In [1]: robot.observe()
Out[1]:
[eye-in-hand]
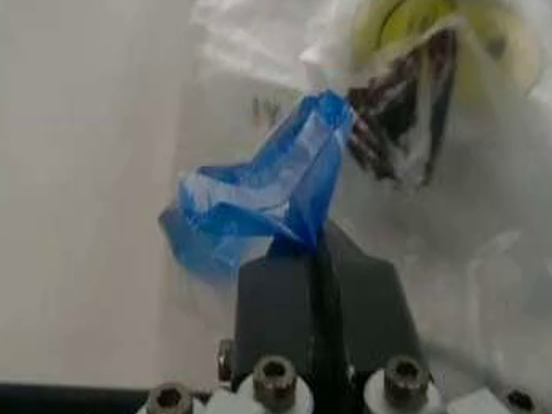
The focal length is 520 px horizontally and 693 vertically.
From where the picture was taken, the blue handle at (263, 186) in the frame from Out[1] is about 131 millimetres away.
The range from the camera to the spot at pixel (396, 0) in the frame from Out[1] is 350 millimetres.
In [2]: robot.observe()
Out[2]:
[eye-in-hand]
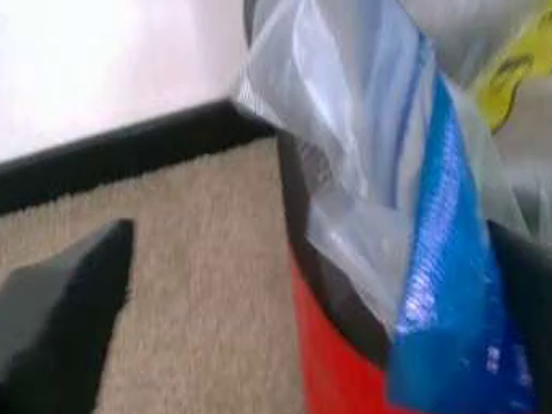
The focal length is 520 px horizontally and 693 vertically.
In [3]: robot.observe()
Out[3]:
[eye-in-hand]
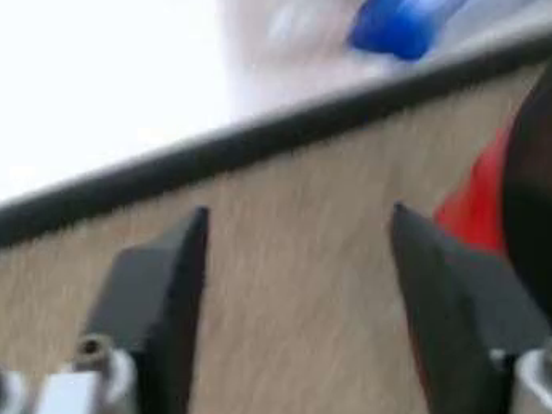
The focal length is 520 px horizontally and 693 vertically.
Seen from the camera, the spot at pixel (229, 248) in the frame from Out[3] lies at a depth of 551 millimetres.
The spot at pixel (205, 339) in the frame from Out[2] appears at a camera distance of 466 millimetres.
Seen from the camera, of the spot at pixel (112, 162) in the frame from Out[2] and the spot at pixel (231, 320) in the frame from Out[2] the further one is the spot at pixel (112, 162) in the frame from Out[2].
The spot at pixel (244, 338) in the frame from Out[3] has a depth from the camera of 512 millimetres.
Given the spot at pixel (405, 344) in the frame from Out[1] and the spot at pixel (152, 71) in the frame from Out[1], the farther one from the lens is the spot at pixel (152, 71) in the frame from Out[1].
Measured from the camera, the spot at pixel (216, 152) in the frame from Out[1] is 355 millimetres away.
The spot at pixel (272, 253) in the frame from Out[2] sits 520 millimetres from the camera.
